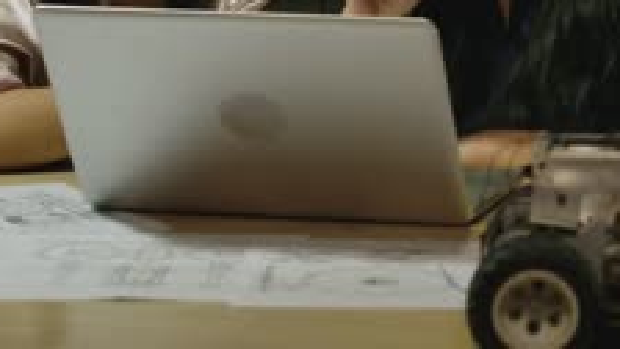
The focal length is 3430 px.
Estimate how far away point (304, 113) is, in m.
2.53
